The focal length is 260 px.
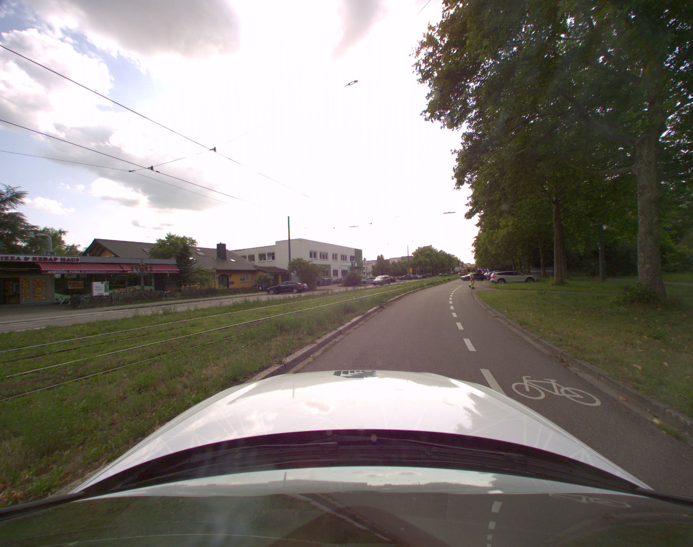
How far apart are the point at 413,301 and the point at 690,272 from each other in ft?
92.8

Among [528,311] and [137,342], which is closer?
[137,342]

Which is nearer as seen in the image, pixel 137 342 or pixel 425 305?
pixel 137 342

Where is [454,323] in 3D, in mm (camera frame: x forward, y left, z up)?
(7811, -3114, -1516)

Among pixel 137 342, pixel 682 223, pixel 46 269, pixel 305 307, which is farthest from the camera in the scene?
pixel 682 223

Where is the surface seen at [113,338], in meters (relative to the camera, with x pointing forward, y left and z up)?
(7.46, 6.86, -1.89)

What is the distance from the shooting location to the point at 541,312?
8.15 meters

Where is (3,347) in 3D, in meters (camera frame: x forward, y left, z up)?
(6.67, 8.96, -1.91)

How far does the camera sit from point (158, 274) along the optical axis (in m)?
27.9

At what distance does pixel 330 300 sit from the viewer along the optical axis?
661 inches

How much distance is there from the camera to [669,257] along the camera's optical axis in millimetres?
24415

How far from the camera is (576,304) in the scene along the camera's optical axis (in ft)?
30.1

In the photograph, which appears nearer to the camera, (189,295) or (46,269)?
(46,269)

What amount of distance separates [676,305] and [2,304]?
39.2m

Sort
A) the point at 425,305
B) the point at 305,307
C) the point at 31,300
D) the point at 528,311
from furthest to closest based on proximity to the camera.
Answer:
the point at 31,300, the point at 305,307, the point at 425,305, the point at 528,311

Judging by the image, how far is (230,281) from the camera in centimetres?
3931

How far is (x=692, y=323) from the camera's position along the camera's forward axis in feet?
19.8

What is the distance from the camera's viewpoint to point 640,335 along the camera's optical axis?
202 inches

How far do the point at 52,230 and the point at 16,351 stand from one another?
59772 millimetres

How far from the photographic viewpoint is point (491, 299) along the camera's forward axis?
1234cm

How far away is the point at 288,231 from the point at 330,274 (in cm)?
2177

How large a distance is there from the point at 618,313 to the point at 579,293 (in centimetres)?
557

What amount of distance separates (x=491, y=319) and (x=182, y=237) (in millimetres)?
34463
